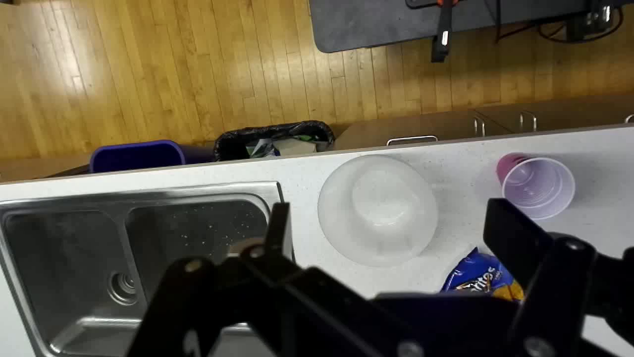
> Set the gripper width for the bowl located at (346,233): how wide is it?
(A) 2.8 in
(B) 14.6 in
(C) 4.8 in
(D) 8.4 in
(D)
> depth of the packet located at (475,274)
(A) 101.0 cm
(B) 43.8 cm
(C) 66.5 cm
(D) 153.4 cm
(C)
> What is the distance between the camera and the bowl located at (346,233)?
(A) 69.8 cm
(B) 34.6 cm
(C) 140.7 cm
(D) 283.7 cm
(A)
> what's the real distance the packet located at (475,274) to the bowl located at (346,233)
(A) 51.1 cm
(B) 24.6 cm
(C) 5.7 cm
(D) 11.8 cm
(B)
